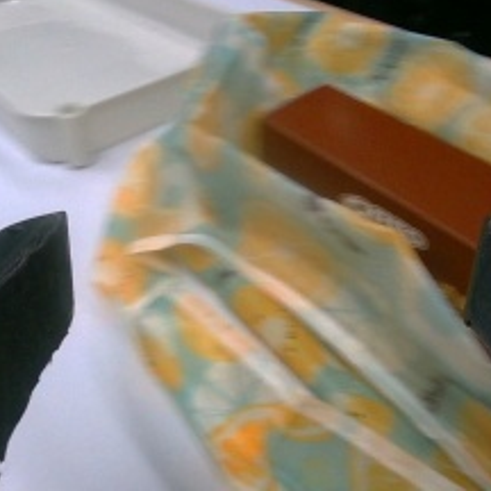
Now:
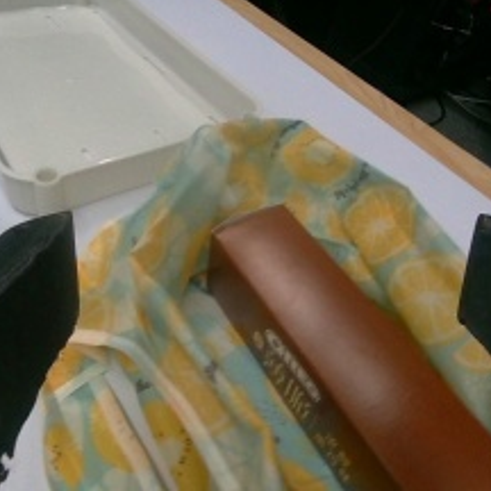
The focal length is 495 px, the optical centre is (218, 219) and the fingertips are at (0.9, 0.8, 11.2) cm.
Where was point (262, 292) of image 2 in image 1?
[333, 159]
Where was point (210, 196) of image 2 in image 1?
[252, 79]
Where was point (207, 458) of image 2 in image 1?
[318, 327]
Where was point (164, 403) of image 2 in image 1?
[253, 287]
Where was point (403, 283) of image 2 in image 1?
[476, 132]
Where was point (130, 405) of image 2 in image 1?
[213, 303]
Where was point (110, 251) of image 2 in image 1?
[155, 165]
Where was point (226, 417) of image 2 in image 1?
[329, 280]
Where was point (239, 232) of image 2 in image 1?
[291, 113]
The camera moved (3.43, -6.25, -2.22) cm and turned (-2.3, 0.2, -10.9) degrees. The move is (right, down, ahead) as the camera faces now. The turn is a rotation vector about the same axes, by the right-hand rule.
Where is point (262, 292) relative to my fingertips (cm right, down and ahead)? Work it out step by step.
Same point in image 1: (333, 159)
Lens distortion: small
Without the rotation = (333, 159) rotated by (2.3, -0.2, 10.9) degrees = (343, 162)
Shift in y = 162 − 292 = -130 px
Pixels from centre = 162 − 219 = -57 px
Depth = (focal length × move down − pixels from centre × move ahead) / shift = (495 × (-6.25) − (-57) × (-2.22)) / (-130) = (-3093.75 − 126.54) / (-130) = -3220.29 / (-130) = 24.8 cm
Right of the camera = (x − centre x) × depth / focal length = (262 − 218) × 24.8 / 495 = 2.2 cm
Down from the camera = (y − centre y) × depth / focal length = (292 − 219) × 24.8 / 495 = 3.7 cm
Offset = (right, down, depth) − fingertips = (2.2, 3.7, 24.8) − (0.9, 0.8, 11.2) = (1.3, 2.9, 13.6) cm
Between the fingers? no
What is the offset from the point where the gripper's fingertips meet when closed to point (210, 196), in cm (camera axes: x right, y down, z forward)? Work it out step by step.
Same point in image 1: (252, 79)
Lens distortion: small
Without the rotation = (252, 79) rotated by (2.3, -0.2, 10.9) degrees = (279, 66)
Shift in y = 66 − 196 = -130 px
Pixels from centre = 66 − 219 = -153 px
Depth = (focal length × move down − pixels from centre × move ahead) / shift = (495 × (-6.25) − (-153) × (-2.22)) / (-130) = (-3093.75 − 339.66) / (-130) = -3433.41 / (-130) = 26.4 cm
Right of the camera = (x − centre x) × depth / focal length = (210 − 218) × 26.4 / 495 = -0.4 cm
Down from the camera = (y − centre y) × depth / focal length = (196 − 219) × 26.4 / 495 = -1.2 cm
Offset = (right, down, depth) − fingertips = (-0.4, -1.2, 26.4) − (0.9, 0.8, 11.2) = (-1.3, -2.0, 15.2) cm
Between the fingers? no
